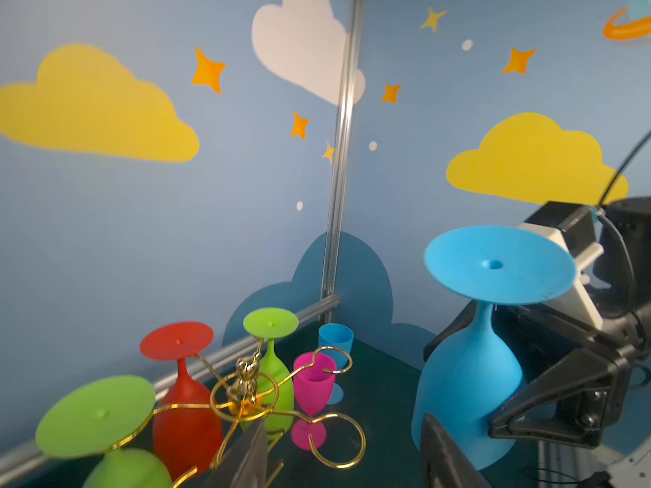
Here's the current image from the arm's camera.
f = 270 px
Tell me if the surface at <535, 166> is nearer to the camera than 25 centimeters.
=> No
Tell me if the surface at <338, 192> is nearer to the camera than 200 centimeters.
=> Yes
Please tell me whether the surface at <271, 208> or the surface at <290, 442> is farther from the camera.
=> The surface at <271, 208>
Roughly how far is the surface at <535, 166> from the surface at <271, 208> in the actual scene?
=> 63.1 centimeters
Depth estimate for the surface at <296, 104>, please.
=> 72.5 centimeters
